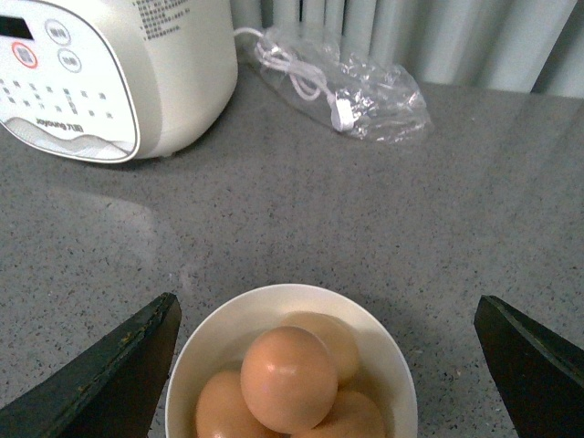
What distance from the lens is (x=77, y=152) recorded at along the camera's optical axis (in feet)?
1.056

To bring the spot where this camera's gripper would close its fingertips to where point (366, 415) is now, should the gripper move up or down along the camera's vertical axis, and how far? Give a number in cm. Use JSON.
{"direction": "down", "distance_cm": 6.9}

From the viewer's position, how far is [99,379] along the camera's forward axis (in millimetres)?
67

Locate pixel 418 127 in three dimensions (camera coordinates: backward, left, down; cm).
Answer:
(-38.3, -13.3, -10.2)

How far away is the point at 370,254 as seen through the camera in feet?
0.945

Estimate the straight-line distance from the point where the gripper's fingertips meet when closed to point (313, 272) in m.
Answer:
0.175

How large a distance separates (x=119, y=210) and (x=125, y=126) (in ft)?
0.238

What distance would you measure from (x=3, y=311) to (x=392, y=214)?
11.97 inches

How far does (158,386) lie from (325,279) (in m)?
0.190

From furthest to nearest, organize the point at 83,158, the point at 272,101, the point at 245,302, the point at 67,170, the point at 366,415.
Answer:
1. the point at 272,101
2. the point at 67,170
3. the point at 83,158
4. the point at 245,302
5. the point at 366,415

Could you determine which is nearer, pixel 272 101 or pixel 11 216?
pixel 11 216

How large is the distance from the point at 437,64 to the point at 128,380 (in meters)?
0.535

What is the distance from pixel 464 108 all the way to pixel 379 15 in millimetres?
159

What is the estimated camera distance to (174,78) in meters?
0.294

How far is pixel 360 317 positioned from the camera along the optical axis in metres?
0.200

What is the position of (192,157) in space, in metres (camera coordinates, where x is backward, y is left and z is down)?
(-0.367, 0.102, -0.067)

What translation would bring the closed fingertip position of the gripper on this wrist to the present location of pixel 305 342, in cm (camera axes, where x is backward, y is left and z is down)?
(-5.1, 0.3, 2.7)

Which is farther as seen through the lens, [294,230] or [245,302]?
[294,230]

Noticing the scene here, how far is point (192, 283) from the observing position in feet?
0.872

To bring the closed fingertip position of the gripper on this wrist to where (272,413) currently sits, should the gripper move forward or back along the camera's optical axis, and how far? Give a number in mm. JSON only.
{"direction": "forward", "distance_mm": 47}

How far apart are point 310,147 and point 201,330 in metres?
0.247

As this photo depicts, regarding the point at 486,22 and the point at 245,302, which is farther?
the point at 486,22

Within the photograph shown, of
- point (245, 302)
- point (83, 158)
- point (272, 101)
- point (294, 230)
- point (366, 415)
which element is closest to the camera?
point (366, 415)

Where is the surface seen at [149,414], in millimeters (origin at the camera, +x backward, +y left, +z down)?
(-86, 34, 45)

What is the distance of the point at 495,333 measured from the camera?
9.2cm

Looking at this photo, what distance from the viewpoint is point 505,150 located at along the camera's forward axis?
0.391m

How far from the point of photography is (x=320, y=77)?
1.393 ft
